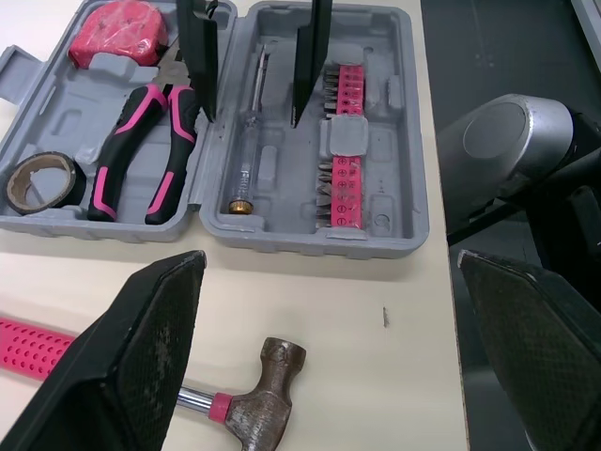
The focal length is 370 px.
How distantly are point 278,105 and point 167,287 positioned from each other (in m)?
0.179

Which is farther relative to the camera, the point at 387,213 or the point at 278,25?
the point at 278,25

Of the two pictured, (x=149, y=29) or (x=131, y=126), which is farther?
(x=149, y=29)

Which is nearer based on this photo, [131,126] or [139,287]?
[139,287]

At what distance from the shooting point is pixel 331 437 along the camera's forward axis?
16.5 cm

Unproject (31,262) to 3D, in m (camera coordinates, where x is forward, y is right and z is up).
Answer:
(0.204, -0.149, -0.021)

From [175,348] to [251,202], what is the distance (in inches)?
5.28

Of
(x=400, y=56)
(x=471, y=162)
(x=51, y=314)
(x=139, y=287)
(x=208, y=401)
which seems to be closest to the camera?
(x=139, y=287)

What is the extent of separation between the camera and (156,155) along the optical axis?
0.224 meters

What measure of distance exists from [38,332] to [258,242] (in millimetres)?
115

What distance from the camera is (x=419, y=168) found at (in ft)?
0.647

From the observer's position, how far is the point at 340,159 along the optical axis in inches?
8.06

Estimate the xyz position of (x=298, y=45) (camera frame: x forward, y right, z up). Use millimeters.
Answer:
(183, -1, 89)

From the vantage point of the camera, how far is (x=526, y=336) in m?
0.072

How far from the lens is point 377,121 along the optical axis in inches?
9.13

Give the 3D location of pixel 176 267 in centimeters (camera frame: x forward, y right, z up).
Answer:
(8.2, -2.7, -0.9)

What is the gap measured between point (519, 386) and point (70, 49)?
0.306 m

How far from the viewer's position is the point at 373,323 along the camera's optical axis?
0.616 ft

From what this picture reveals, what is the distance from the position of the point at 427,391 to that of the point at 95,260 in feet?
0.609

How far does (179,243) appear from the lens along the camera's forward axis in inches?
8.11

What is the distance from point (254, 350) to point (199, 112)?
0.469 feet

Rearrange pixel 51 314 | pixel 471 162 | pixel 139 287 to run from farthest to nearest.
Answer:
pixel 471 162
pixel 51 314
pixel 139 287

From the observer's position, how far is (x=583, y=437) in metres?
0.061
